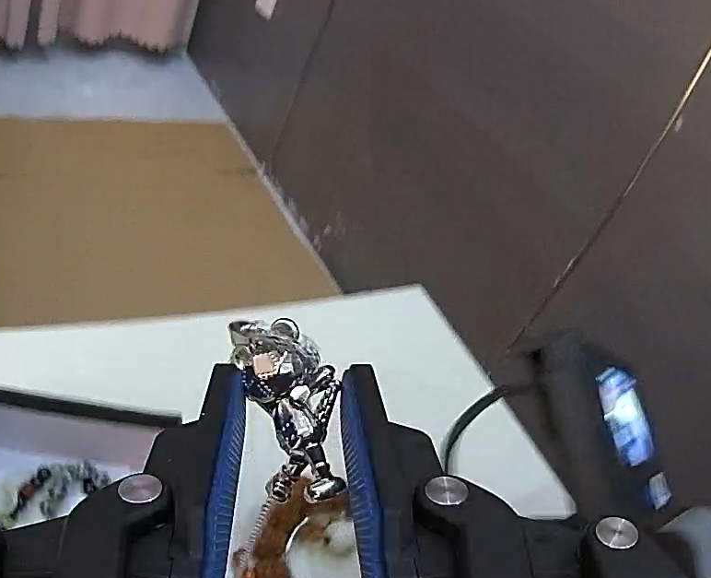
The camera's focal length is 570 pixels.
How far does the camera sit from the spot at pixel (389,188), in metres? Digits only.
1.024
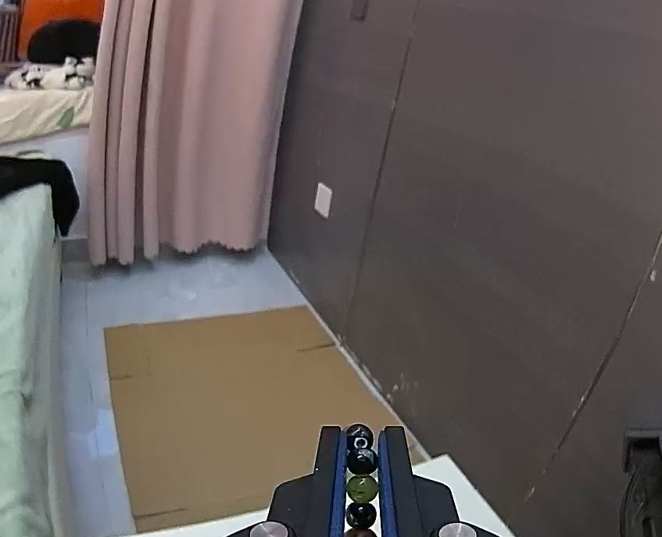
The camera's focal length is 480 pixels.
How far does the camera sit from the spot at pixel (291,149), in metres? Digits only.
1.711
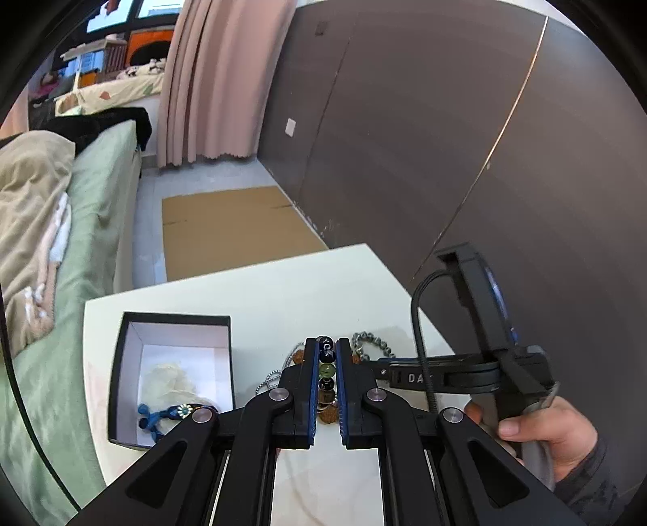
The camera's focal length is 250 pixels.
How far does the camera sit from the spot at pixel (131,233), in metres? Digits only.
0.689
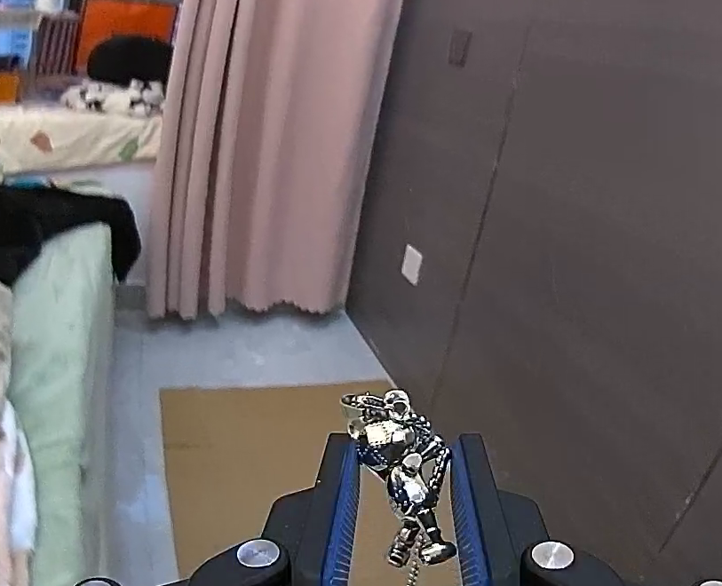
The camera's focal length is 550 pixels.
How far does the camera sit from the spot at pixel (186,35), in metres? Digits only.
1.333
